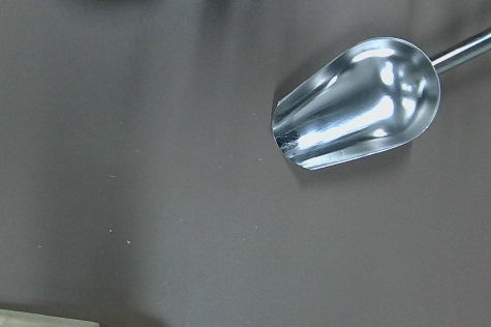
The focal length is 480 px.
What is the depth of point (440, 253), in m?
0.453
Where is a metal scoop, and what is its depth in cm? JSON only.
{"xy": [372, 99], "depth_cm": 43.0}
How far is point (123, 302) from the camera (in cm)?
43.1
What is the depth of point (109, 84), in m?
0.444
